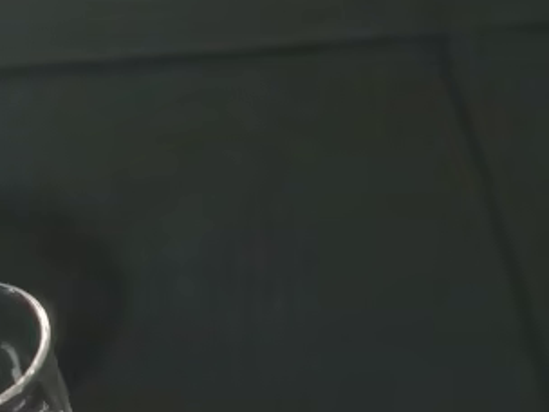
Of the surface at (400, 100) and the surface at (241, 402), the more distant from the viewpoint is the surface at (400, 100).
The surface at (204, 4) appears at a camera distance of 763 mm.
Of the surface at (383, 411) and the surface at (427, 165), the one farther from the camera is the surface at (427, 165).
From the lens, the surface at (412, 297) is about 564 mm away.
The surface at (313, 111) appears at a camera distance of 674 mm.
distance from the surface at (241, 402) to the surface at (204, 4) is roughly 335 mm
